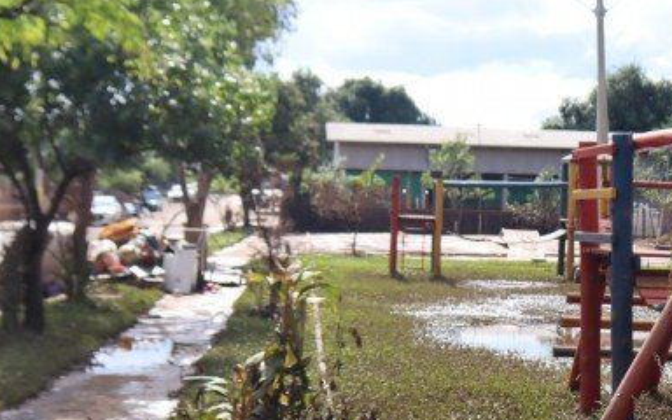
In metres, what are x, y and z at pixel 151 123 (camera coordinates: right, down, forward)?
(-2.30, -1.08, 14.37)

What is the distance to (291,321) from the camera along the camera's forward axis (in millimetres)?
6092

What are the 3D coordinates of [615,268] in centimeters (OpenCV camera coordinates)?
(198, 41, 765)

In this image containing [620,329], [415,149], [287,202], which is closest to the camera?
[620,329]

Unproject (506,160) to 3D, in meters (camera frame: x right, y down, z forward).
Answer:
(8.68, -2.55, 55.71)

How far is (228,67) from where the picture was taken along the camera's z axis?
17.8 m

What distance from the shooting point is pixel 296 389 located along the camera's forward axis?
19.7ft

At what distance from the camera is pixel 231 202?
6164 centimetres

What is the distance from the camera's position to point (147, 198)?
3124 inches

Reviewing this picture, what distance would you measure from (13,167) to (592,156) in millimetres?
8516

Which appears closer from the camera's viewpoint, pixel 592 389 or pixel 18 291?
pixel 592 389

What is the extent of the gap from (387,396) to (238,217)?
45631 mm

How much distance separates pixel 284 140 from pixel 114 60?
36.7 m

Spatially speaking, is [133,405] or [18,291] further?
[18,291]

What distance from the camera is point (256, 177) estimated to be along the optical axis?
60.9 feet

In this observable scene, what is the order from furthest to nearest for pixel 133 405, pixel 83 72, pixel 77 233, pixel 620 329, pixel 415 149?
pixel 415 149
pixel 77 233
pixel 83 72
pixel 133 405
pixel 620 329

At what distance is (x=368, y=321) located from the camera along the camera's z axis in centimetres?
1502

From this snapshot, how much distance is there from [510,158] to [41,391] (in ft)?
153

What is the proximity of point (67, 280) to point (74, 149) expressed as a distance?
3908 millimetres

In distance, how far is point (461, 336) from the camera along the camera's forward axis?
13.6 metres

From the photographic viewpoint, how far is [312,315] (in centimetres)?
1548

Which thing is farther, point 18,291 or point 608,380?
point 18,291

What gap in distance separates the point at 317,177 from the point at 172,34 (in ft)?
105
